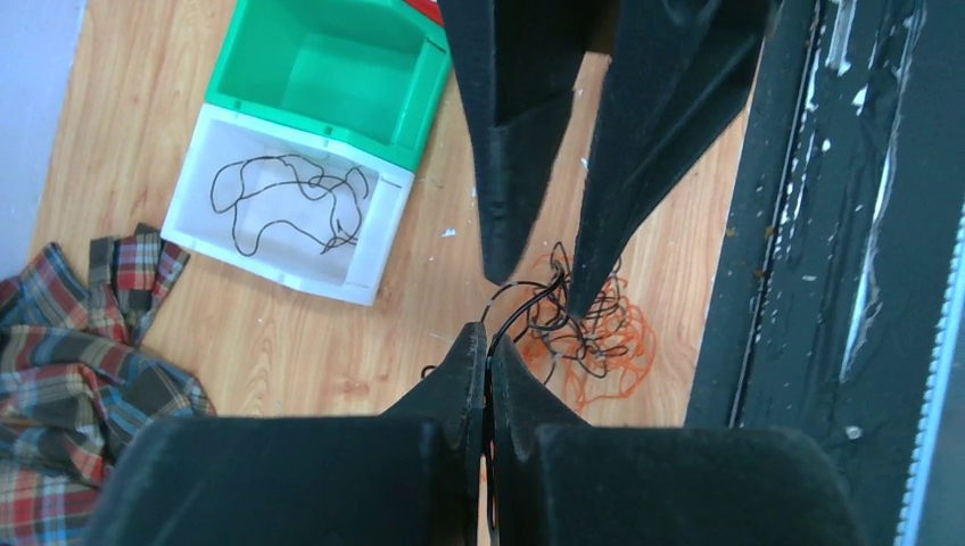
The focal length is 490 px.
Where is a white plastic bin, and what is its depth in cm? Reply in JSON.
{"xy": [306, 176], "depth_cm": 47.0}
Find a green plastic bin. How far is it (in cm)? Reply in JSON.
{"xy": [332, 67], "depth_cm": 47.2}
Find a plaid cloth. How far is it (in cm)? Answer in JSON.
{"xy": [89, 389], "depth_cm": 47.9}
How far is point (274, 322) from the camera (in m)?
0.472
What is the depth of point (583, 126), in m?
0.422
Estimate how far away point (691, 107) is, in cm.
11.7
